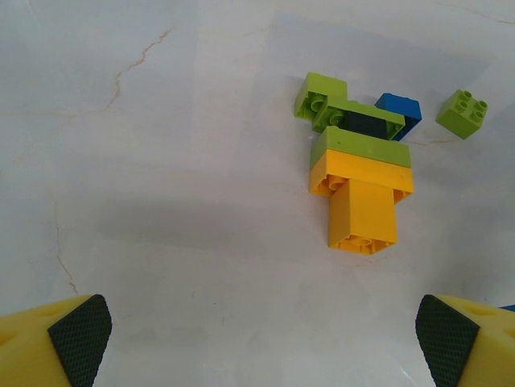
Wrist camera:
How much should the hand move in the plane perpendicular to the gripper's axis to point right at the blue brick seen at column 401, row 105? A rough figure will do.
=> right by 0.11 meters / up by 0.03 meters
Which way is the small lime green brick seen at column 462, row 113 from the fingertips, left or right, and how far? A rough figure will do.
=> right by 0.18 meters
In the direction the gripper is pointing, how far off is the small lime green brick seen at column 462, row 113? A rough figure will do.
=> 0.21 meters
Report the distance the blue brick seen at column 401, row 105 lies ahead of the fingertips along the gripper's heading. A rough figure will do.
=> 0.18 meters
